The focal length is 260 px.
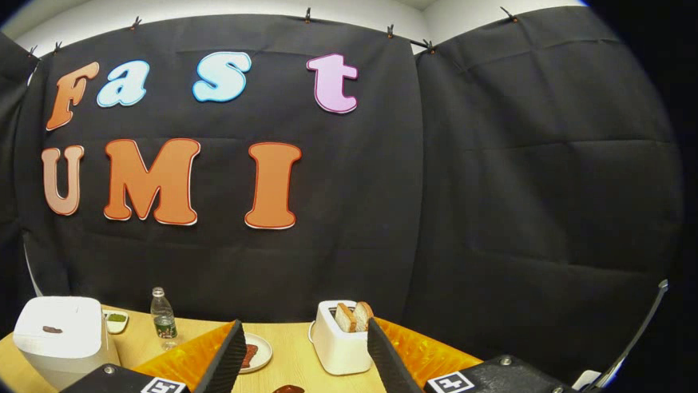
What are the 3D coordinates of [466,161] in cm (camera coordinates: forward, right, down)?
(79.5, 40.3, -13.5)

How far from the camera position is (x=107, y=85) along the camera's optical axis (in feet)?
1.736

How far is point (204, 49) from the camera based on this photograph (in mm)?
659

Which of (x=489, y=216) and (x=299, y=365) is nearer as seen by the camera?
(x=299, y=365)

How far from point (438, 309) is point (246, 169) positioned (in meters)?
0.834

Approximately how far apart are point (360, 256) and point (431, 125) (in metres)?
0.634

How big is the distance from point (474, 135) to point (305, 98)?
585mm

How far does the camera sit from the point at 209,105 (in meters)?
0.683

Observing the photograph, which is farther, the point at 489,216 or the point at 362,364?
the point at 489,216

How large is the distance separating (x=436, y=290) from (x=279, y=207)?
0.627m

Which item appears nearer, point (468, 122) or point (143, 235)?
point (143, 235)

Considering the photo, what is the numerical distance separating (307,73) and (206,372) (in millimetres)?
930

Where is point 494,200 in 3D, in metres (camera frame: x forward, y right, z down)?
(0.689, 0.448, 0.008)

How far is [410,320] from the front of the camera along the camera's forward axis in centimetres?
86.4

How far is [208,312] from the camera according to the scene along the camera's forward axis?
70.4 cm

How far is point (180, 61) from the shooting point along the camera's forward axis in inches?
24.85

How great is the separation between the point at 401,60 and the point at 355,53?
209 mm

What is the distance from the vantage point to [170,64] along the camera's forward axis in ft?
2.030

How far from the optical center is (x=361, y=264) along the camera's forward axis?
875 millimetres

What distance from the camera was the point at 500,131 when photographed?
684 millimetres

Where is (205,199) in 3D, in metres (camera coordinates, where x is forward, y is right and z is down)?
(0.698, -0.439, 0.005)
